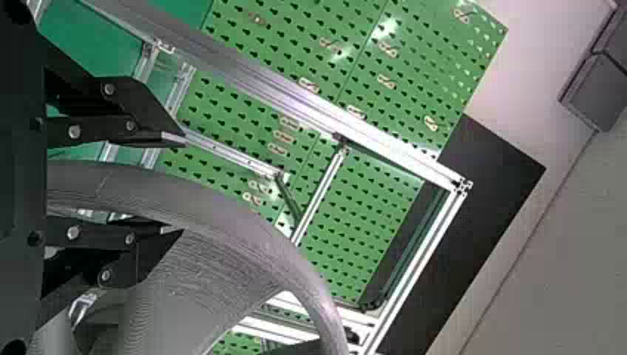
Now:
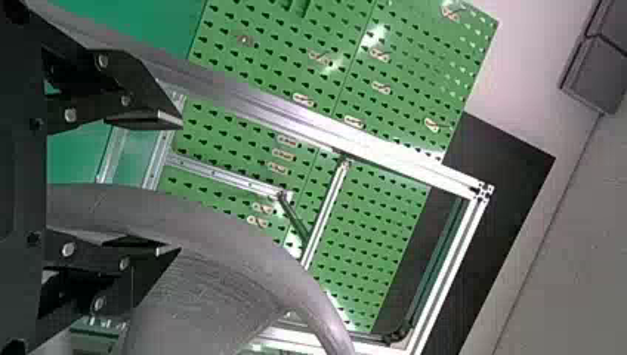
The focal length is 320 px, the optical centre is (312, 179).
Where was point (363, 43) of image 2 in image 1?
[373, 36]
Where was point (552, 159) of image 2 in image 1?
[543, 168]
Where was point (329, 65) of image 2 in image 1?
[337, 54]
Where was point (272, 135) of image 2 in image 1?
[275, 116]
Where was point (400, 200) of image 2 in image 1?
[392, 192]
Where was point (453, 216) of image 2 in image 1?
[433, 206]
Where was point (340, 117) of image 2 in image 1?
[343, 106]
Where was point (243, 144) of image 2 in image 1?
[246, 122]
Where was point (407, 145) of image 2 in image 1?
[405, 140]
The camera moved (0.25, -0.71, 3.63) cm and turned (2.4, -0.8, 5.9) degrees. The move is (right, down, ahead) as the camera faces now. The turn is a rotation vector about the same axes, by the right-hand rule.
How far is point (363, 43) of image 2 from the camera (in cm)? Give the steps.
Match in image 1: (373, 36)
Lens distortion: small
Corrected for the turn = (373, 36) rotated by (-2.4, 0.8, -5.9) degrees = (362, 46)
Shift in y = 46 - 43 = 3 px, too small to triangulate
Estimated depth ~ 112.4 cm
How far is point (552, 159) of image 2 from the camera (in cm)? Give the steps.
Match in image 1: (543, 168)
Lens distortion: small
Corrected for the turn = (543, 168) rotated by (-2.4, 0.8, -5.9) degrees = (548, 157)
Shift in x = 548 - 552 = -4 px, too small to triangulate
Estimated depth ~ 153.4 cm
